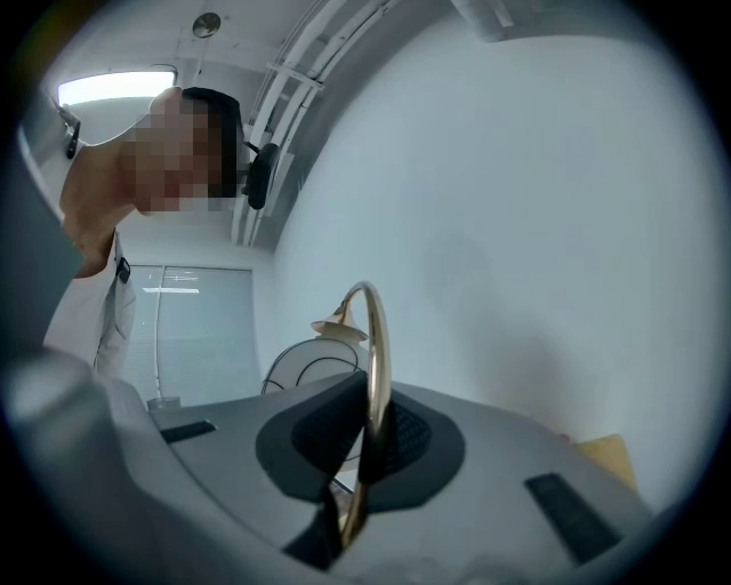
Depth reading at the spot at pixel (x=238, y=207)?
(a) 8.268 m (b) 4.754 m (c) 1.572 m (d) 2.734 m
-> (c)
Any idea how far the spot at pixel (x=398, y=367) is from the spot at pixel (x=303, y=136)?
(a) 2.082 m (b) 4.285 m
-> (a)
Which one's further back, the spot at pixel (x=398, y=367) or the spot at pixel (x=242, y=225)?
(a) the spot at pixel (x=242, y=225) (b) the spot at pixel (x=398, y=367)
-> (a)
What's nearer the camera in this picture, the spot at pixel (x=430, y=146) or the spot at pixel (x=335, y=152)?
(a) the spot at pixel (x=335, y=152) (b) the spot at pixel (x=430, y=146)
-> (b)
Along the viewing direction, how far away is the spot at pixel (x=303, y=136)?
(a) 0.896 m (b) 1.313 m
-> (b)
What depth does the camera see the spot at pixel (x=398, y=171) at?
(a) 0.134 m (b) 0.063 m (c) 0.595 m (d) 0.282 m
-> (c)
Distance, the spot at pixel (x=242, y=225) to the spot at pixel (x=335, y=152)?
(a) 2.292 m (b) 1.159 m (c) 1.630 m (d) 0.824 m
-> (c)
